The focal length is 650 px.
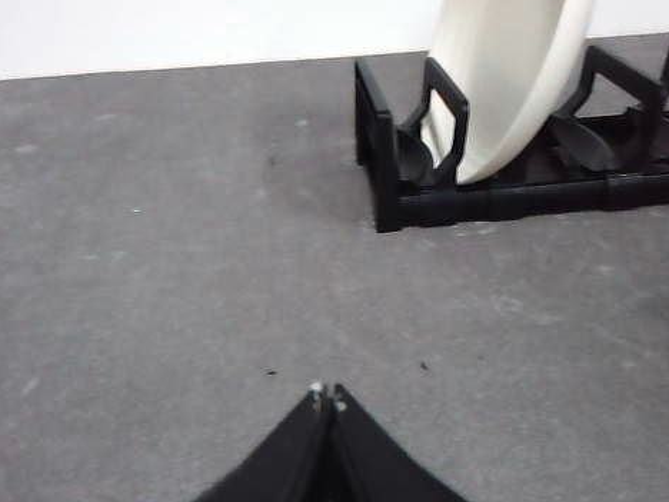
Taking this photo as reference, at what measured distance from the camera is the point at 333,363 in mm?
313

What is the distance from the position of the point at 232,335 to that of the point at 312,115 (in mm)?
318

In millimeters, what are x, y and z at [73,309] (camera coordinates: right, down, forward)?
(-145, 33, 360)

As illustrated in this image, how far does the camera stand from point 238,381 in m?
0.306

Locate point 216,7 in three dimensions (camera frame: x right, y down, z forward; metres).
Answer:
(-0.129, -0.266, 0.722)

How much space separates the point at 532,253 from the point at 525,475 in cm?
16.6

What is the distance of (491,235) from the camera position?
0.410 metres

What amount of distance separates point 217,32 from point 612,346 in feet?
1.888

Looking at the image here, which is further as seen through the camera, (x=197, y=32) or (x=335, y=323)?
(x=197, y=32)

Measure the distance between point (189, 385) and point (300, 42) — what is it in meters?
0.538

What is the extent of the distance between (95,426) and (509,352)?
7.70 inches

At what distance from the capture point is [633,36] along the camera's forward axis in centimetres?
77.2

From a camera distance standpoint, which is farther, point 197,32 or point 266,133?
point 197,32

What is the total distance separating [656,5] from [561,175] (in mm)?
450

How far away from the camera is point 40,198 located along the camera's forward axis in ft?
1.573

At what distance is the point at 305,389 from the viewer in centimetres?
29.9

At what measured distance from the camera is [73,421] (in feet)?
0.947

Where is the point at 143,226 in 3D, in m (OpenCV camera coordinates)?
(-0.129, -0.016, 0.438)

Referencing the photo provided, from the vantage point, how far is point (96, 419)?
0.289 m

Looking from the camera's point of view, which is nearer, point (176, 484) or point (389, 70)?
point (176, 484)

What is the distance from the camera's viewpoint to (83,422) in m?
0.288

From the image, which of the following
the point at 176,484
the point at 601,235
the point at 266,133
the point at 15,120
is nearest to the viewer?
the point at 176,484

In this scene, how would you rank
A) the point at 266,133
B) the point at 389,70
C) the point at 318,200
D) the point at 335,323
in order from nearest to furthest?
the point at 335,323 < the point at 318,200 < the point at 266,133 < the point at 389,70
